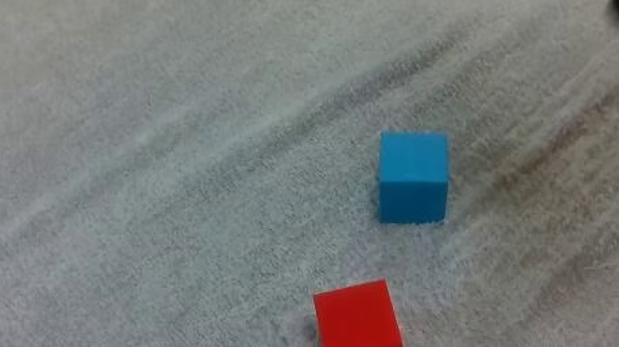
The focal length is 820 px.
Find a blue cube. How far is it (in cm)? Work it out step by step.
Location: (413, 175)
Edge pixels: (413, 132), (413, 222)
Span in the image = 222 - 132 = 90 px
Actual span ≈ 5.1 cm
Depth = focal length · actual span / span in the image = 820 · 5.1 / 90 = 46.5 cm
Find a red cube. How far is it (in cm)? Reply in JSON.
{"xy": [359, 334], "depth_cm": 39.1}
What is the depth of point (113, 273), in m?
0.46
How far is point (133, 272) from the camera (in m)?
0.46
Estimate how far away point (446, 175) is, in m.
0.45
